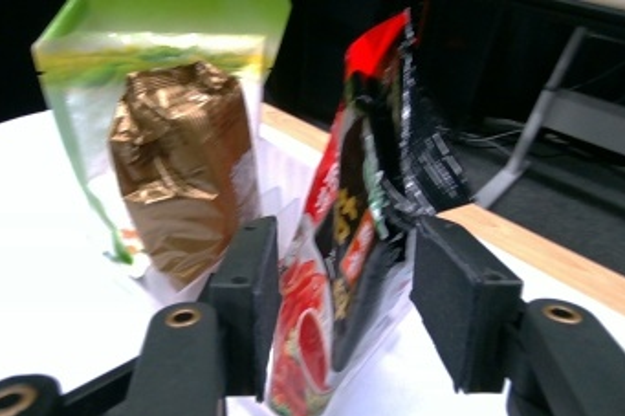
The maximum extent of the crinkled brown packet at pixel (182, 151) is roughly twelve centimetres.
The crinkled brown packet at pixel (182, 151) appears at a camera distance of twenty centimetres.
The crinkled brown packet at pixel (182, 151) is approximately eight centimetres in width.
